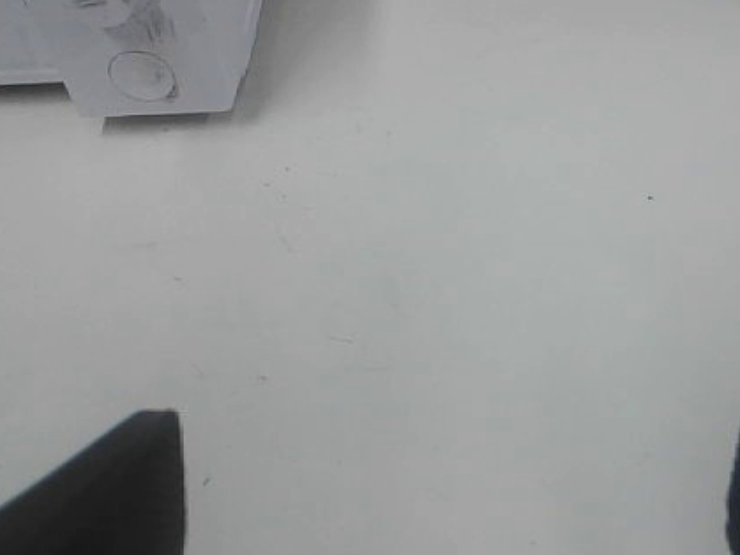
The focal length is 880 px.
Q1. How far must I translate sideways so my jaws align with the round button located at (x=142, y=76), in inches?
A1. 6.7 in left or so.

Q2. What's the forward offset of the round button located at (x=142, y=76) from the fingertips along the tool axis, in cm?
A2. 40.8 cm from the fingertips.

